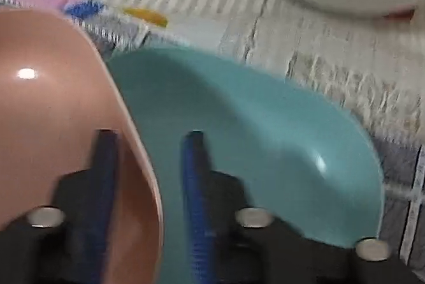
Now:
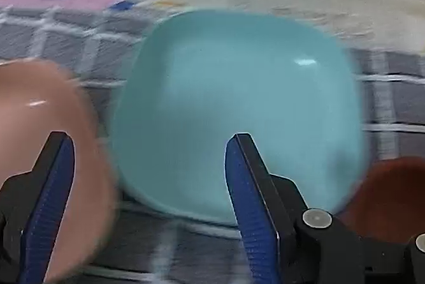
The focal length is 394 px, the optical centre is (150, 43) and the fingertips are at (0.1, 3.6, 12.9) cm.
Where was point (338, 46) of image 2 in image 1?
[368, 139]
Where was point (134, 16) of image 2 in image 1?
[92, 29]
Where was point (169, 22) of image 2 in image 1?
[135, 50]
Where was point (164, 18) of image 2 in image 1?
[130, 42]
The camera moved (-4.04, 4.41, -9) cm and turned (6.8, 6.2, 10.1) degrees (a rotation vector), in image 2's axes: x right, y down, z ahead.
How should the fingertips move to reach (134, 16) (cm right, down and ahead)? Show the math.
Same point in image 1: (92, 29)
Lens distortion: small
Corrected for the turn = (92, 29) rotated by (-6.8, -6.2, -10.1) degrees = (50, 90)
Parallax in x = 50 - 134 = -84 px
Pixels from centre = 50 - 150 = -100 px
Depth = (focal length * move right - pixels from centre * move ahead) / parallax = (394 * (-4.04) - (-100) * (-9)) / (-84) = (-1591.76 - 900) / (-84) = -2491.76 / (-84) = 29.7 cm
Right of the camera = (x - centre x) * depth / focal length = (134 - 150) * 29.7 / 394 = -1.2 cm
Down from the camera = (y - centre y) * depth / focal length = (16 - 43) * 29.7 / 394 = -2.0 cm
From the fingertips = (right, down, depth) - fingertips = (-1.2, -2.0, 29.7) - (0.1, 3.6, 12.9) = (-1.3, -5.6, 16.8) cm
Would the fingertips close on that exact spot? no
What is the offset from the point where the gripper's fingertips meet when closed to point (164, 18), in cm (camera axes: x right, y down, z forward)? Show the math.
Same point in image 1: (130, 42)
Lens distortion: small
Corrected for the turn = (130, 42) rotated by (-6.8, -6.2, -10.1) degrees = (91, 96)
Parallax in y = 96 - 18 = 78 px
Pixels from centre = 96 - 43 = 53 px
Depth = (focal length * move down - pixels from centre * move ahead) / parallax = (394 * 4.41 - 53 * (-9)) / 78 = (1737.54 - (-477)) / 78 = 2214.54 / 78 = 28.4 cm
Right of the camera = (x - centre x) * depth / focal length = (164 - 150) * 28.4 / 394 = 1.0 cm
Down from the camera = (y - centre y) * depth / focal length = (18 - 43) * 28.4 / 394 = -1.8 cm
From the fingertips = (right, down, depth) - fingertips = (1.0, -1.8, 28.4) - (0.1, 3.6, 12.9) = (0.9, -5.4, 15.5) cm
Would the fingertips close on that exact spot? no
